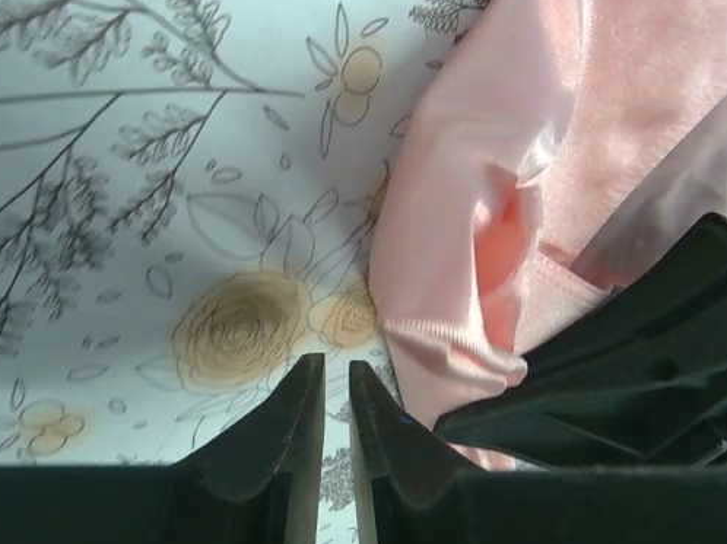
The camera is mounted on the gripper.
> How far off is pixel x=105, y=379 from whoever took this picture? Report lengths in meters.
0.133 m.
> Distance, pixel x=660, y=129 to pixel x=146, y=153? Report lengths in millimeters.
151 mm.
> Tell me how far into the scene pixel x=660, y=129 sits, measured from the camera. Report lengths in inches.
7.1 in.
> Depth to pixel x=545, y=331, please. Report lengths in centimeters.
21.5 cm.
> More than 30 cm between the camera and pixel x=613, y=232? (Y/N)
N.
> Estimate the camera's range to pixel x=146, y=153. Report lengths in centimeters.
11.0 cm.
